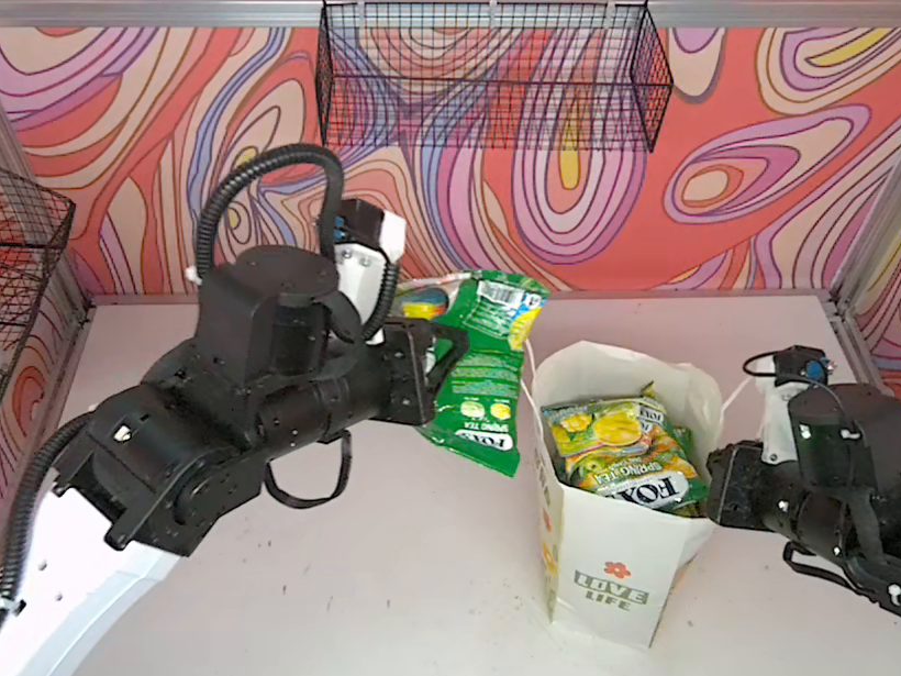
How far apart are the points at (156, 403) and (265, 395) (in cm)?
6.1
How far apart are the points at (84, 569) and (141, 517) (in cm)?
3.8
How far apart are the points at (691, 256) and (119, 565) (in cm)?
105.0
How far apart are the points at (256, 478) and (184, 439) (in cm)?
4.5
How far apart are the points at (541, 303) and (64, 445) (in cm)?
34.2
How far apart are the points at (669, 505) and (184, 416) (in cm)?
51.3
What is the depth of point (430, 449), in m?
0.630
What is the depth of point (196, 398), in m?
0.455
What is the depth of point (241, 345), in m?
0.411
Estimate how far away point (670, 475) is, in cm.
79.0
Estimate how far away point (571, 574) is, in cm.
80.9
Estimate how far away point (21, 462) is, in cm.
109.9
